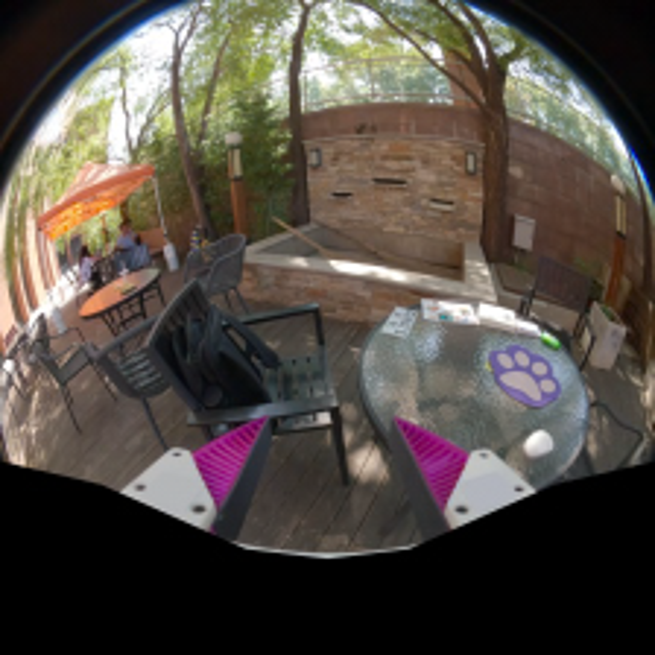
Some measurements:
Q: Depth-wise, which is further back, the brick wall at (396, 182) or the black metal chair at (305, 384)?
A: the brick wall
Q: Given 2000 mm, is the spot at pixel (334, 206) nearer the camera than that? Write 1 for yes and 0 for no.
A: 0
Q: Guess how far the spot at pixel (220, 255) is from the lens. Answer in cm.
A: 211.0 cm
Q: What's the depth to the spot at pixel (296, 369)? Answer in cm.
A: 113.8 cm
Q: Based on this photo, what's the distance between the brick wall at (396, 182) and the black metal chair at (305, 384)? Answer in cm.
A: 306.7 cm
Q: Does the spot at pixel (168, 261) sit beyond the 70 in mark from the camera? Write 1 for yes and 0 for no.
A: 1
